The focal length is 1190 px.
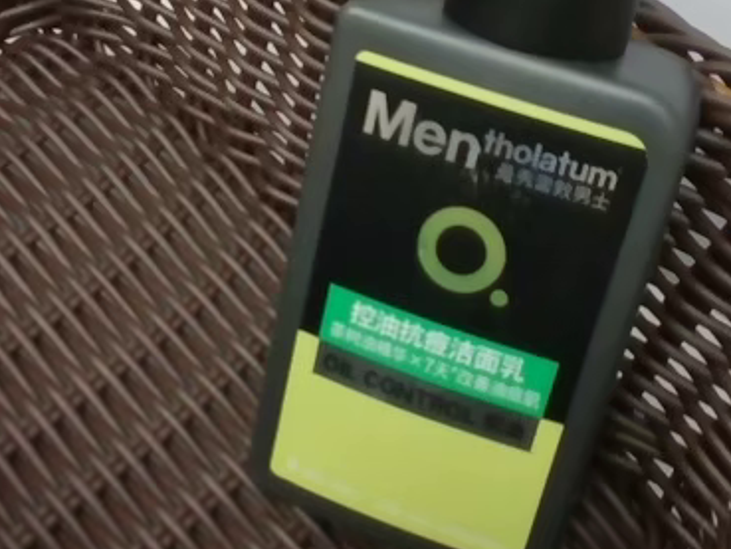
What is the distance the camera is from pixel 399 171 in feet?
0.661

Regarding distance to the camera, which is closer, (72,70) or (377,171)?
(377,171)

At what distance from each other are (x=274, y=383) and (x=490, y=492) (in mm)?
45

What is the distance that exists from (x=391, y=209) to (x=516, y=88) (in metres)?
0.031

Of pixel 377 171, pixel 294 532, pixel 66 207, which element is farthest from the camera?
pixel 66 207

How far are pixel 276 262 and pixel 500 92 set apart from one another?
12.1 cm

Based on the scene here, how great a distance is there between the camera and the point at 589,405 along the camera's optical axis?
0.688 ft

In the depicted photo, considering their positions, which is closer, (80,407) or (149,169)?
(80,407)

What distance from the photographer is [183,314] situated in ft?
0.943

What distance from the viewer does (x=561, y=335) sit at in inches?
8.06

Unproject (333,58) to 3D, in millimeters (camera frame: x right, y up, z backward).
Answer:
(-5, 36, -200)

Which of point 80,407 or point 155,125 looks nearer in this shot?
point 80,407

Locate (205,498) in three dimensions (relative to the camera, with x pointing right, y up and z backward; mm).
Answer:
(-34, -48, -261)

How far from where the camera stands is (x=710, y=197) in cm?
22.8

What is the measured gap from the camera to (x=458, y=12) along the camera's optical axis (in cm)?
19.6

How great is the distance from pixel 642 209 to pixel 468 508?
68 mm

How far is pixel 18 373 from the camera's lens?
27.6 centimetres

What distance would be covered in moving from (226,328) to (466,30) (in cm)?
11.7

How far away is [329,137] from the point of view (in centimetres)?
20.4

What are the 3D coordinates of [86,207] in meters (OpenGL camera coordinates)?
(-0.070, 0.017, -0.304)

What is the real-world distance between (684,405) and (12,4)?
0.677 feet

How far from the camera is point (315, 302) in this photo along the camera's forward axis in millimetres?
218

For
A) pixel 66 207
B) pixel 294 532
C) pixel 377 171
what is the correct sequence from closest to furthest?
pixel 377 171, pixel 294 532, pixel 66 207
